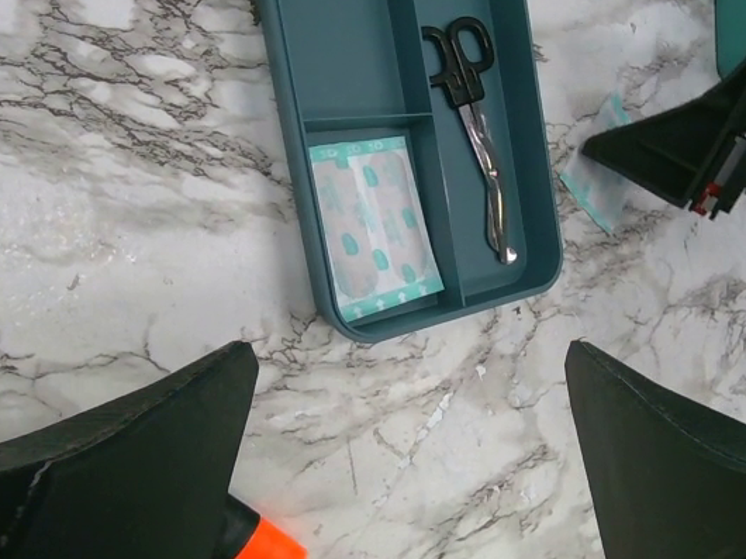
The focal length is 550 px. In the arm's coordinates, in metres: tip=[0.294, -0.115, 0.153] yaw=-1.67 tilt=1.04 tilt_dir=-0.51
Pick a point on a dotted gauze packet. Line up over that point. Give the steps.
Dotted gauze packet: at (376, 231)
Where the gripper would land: (259, 334)
Error right in the image ≈ 0.059 m
Error up in the image ≈ 0.053 m
Image right, in the arm's axes = (cos(yaw), sin(yaw)) = (cos(-1.67), sin(-1.67)) = (-0.099, -0.995)
Image up, in the arm's axes = (-sin(yaw), cos(yaw)) = (0.995, -0.099)
Move = error right × image right + error up × image up = 0.059 × (-0.099, -0.995) + 0.053 × (0.995, -0.099) = (0.047, -0.064) m
New position = tip + move = (0.294, -0.115) + (0.047, -0.064) = (0.341, -0.179) m
Length of the move = √(0.047² + (-0.064)²) = 0.079 m
Lined up to begin with (within 0.02 m)? 0.079 ≥ 0.02, so no
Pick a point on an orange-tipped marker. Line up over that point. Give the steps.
Orange-tipped marker: at (254, 551)
Where the gripper would land: (259, 334)
Error right in the image ≈ -0.006 m
Error up in the image ≈ -0.097 m
Image right, in the arm's axes = (cos(yaw), sin(yaw)) = (cos(-1.67), sin(-1.67)) = (-0.099, -0.995)
Image up, in the arm's axes = (-sin(yaw), cos(yaw)) = (0.995, -0.099)
Move = error right × image right + error up × image up = -0.006 × (-0.099, -0.995) + (-0.097) × (0.995, -0.099) = (-0.096, 0.016) m
New position = tip + move = (0.294, -0.115) + (-0.096, 0.016) = (0.198, -0.099) m
Length of the move = √((-0.096)² + 0.016²) = 0.097 m
Lined up to begin with (within 0.02 m)? 0.097 ≥ 0.02, so no
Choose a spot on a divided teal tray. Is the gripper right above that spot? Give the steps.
Divided teal tray: at (344, 3)
Where the gripper would land: (259, 334)
Error right in the image ≈ 0.039 m
Error up in the image ≈ 0.172 m
Image right, in the arm's axes = (cos(yaw), sin(yaw)) = (cos(-1.67), sin(-1.67)) = (-0.099, -0.995)
Image up, in the arm's axes = (-sin(yaw), cos(yaw)) = (0.995, -0.099)
Move = error right × image right + error up × image up = 0.039 × (-0.099, -0.995) + 0.172 × (0.995, -0.099) = (0.167, -0.056) m
New position = tip + move = (0.294, -0.115) + (0.167, -0.056) = (0.461, -0.171) m
Length of the move = √(0.167² + (-0.056)²) = 0.176 m
Lined up (within 0.02 m)? 0.176 ≥ 0.02, so no
